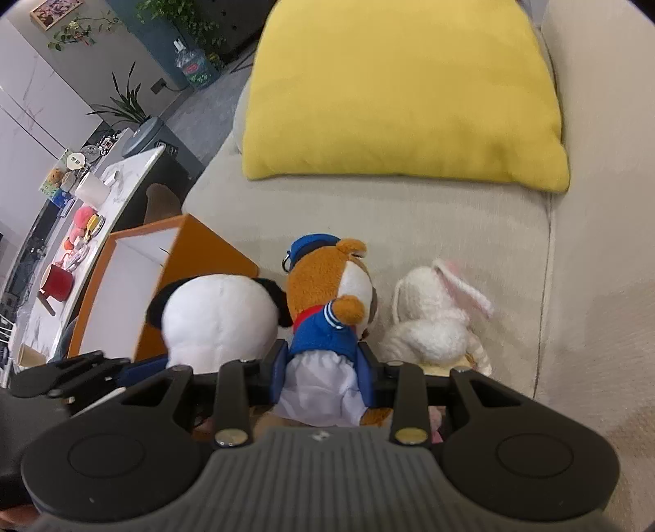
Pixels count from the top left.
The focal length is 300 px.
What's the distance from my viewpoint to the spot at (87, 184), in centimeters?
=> It's roughly 73.1 cm from the lens.
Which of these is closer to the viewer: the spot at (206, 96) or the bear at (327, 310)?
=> The bear at (327, 310) sits closer.
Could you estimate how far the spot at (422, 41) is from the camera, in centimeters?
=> Maybe 21.4 cm.
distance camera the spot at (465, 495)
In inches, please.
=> About 1.6 in.
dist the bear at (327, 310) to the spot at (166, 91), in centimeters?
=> About 333.6 cm.
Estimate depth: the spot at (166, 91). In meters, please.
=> 2.280 m.
